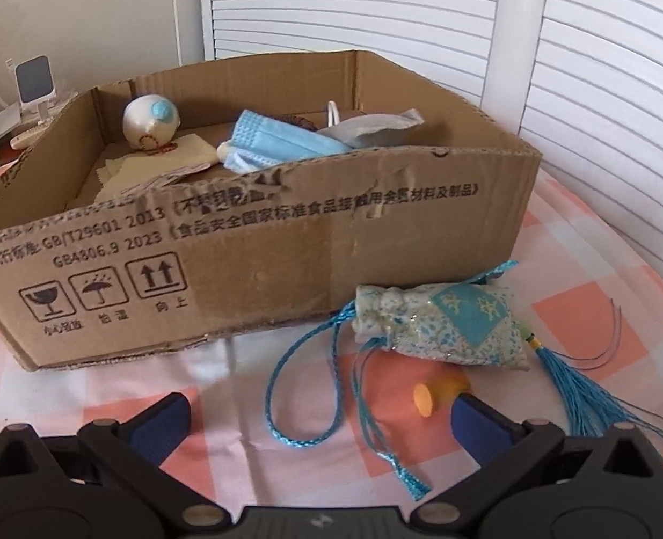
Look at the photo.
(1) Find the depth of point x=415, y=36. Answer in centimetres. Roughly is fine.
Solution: About 45 centimetres.
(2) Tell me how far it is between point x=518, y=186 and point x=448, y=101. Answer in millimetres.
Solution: They're about 88 millimetres apart.
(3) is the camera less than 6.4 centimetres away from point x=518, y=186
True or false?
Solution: false
